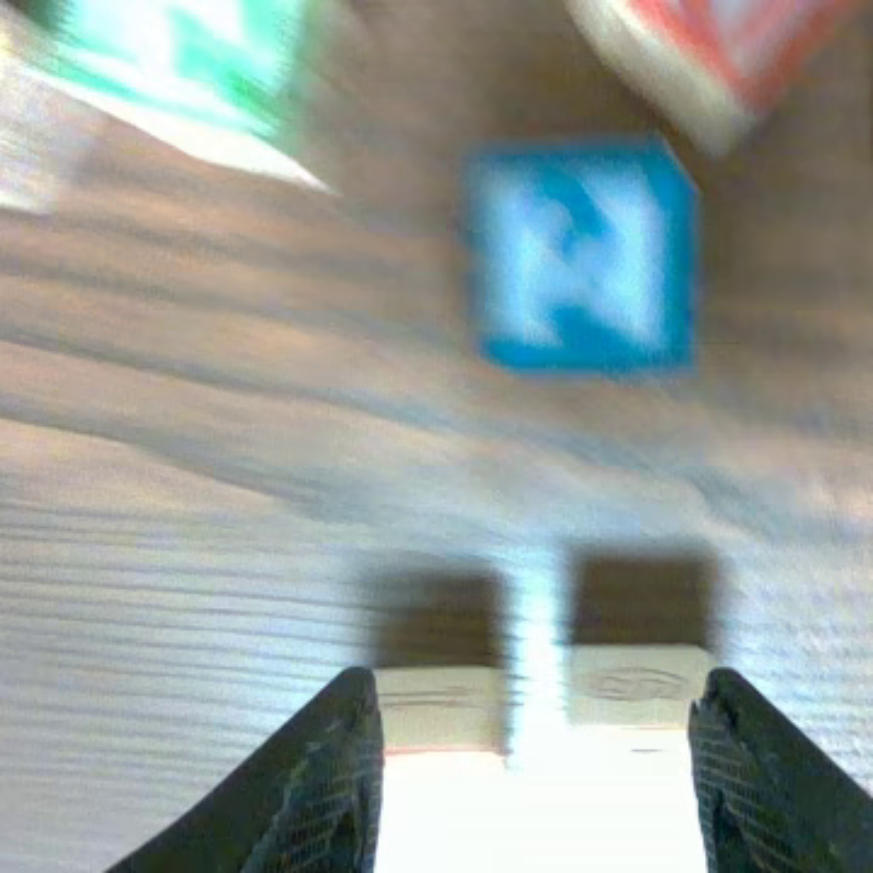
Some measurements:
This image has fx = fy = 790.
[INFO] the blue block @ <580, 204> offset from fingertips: 8 millimeters to the right; 52 millimeters up; 45 millimeters forward.
